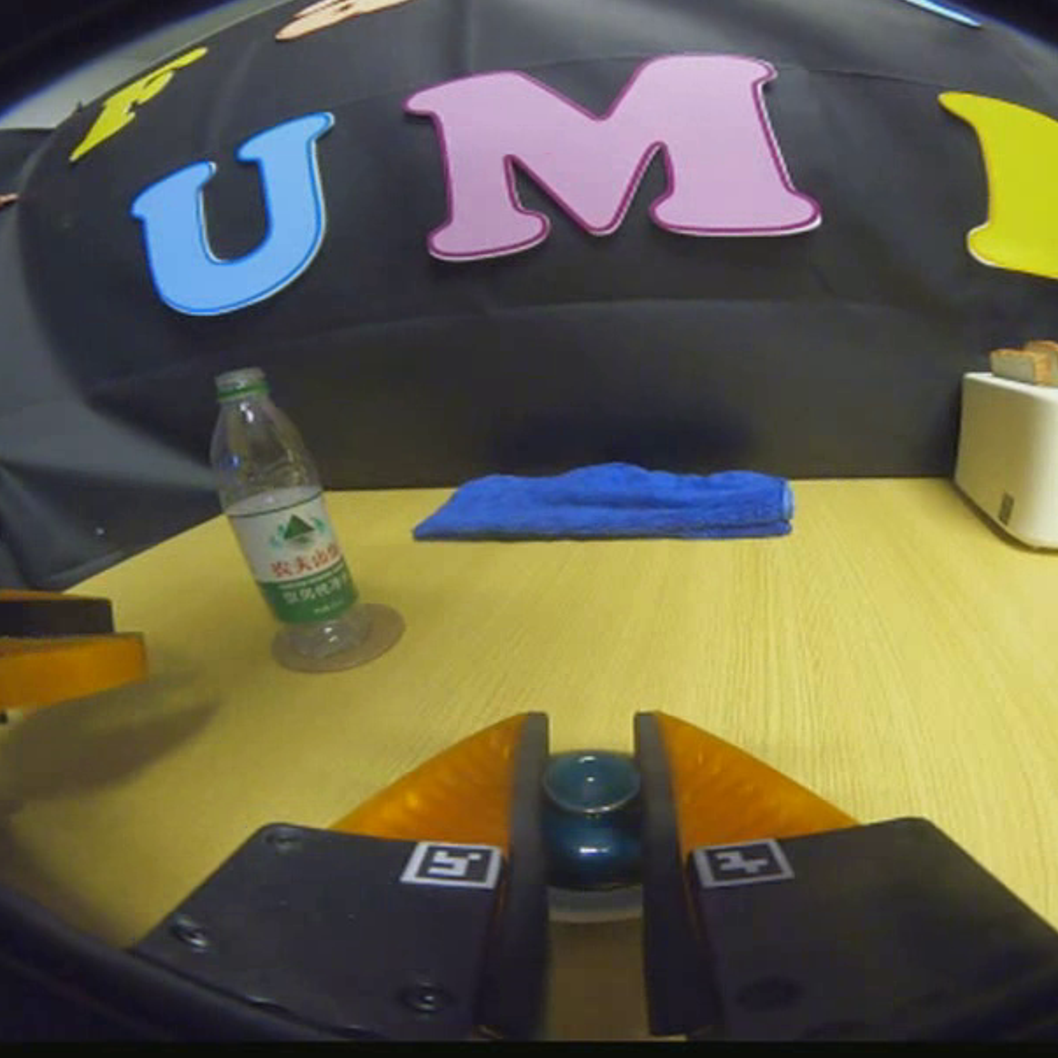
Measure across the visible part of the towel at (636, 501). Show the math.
Physical size: about 39.0 cm
Edge pixels: (442, 503), (793, 500)
Apparent size = sqrt((793 - 442)^2 + (503 - 500)^2) = 351 px
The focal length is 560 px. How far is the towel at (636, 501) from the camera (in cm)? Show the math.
Depth = focal length * physical size / apparent size = 560 * 39.0 / 351 = 62.2 cm
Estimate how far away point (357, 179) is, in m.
0.482
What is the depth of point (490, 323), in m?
0.576
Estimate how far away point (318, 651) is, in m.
0.371
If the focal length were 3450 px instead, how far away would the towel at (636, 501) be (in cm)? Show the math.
Depth = focal length * physical size / apparent size = 3450 * 39.0 / 351 = 383.3 cm
